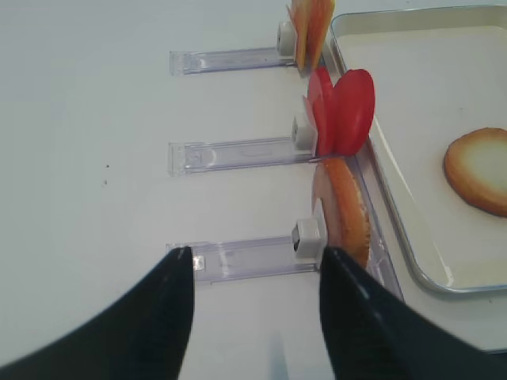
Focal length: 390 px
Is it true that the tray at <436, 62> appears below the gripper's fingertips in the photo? No.
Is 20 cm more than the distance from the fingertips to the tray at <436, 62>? No.
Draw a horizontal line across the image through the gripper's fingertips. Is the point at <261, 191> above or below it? Above.
